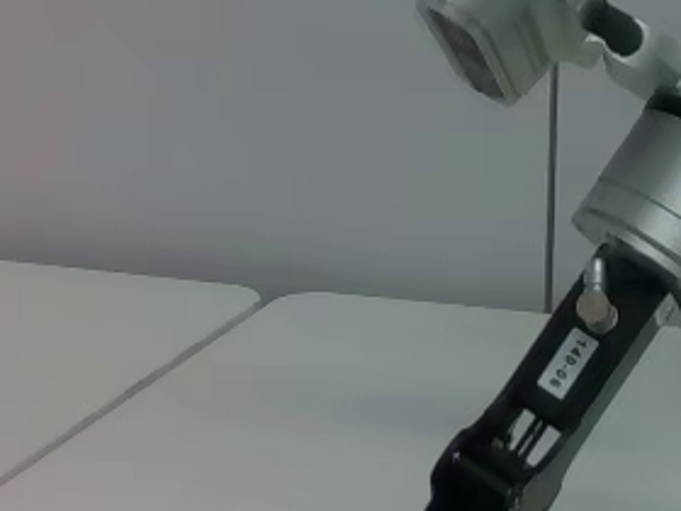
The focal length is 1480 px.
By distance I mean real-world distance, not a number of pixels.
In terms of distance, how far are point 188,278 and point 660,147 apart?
20.64 inches

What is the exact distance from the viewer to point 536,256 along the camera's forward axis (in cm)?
84.6

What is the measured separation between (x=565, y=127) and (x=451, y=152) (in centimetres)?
6.8

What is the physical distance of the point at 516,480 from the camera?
0.43 meters

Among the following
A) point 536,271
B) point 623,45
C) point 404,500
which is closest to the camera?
point 623,45

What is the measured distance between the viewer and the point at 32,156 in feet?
3.07

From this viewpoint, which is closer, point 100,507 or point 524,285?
point 100,507

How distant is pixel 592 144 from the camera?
81.5 cm

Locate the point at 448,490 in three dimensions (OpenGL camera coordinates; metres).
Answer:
(0.032, -0.069, -0.434)

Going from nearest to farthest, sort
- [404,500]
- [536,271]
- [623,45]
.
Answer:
[623,45], [404,500], [536,271]

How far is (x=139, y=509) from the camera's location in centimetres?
60.2

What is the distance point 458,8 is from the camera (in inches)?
17.86

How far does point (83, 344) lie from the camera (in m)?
0.80

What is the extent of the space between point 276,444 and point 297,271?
248 mm

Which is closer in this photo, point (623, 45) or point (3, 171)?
point (623, 45)

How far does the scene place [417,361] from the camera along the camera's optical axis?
763 mm

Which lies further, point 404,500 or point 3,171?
point 3,171

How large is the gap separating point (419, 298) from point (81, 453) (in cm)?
27.6

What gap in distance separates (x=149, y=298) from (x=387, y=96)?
18.1 centimetres

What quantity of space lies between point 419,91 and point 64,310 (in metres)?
0.23

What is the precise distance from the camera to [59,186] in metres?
0.94

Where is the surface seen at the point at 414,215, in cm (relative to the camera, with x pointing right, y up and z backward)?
(4.3, 2.3, -86.4)

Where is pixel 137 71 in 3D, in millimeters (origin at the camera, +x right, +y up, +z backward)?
(-120, 110, -895)
